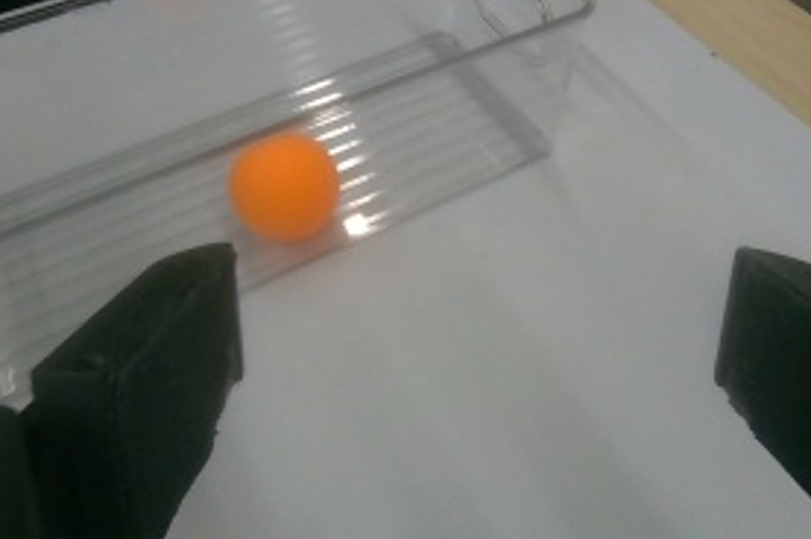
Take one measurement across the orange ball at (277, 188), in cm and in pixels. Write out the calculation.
Physical size ~ 3.7 cm
Edge pixels: (229, 188), (338, 188)
Size in the image = 338 - 229 = 109 px
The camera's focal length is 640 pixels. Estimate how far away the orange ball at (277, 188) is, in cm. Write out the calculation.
Depth = focal length * physical size / size in the image = 640 * 3.7 / 109 = 21.7 cm
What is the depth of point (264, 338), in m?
0.227
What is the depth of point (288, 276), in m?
0.241
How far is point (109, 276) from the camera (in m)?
0.199
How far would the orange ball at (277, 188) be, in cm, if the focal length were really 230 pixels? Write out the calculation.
Depth = focal length * physical size / size in the image = 230 * 3.7 / 109 = 7.8 cm
